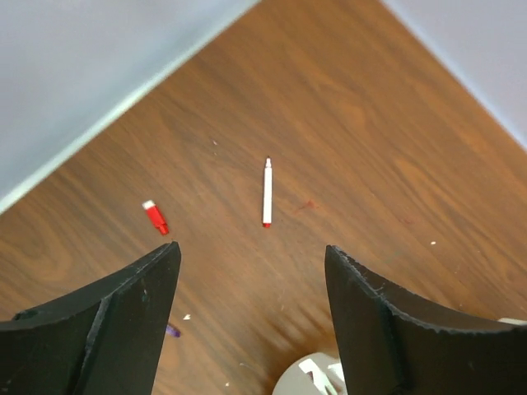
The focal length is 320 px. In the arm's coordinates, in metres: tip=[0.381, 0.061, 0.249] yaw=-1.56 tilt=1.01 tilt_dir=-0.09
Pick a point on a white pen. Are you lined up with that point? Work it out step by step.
White pen: at (268, 172)
Going straight down, the gripper lands at: (227, 252)
Error right in the image ≈ 0.047 m
Error up in the image ≈ 0.096 m
Image right, in the arm's axes = (cos(yaw), sin(yaw)) = (cos(-1.56), sin(-1.56)) = (0.011, -1.000)
Image up, in the arm's axes = (-sin(yaw), cos(yaw)) = (1.000, 0.011)
Move = error right · image right + error up · image up = 0.047 · (0.011, -1.000) + 0.096 · (1.000, 0.011) = (0.097, -0.046) m
Goal = tip + move = (0.381, 0.061) + (0.097, -0.046) = (0.478, 0.015) m
Length of the move = √(0.097² + (-0.046)²) = 0.107 m
Lined up (within 0.02 m)? 0.107 ≥ 0.02, so no
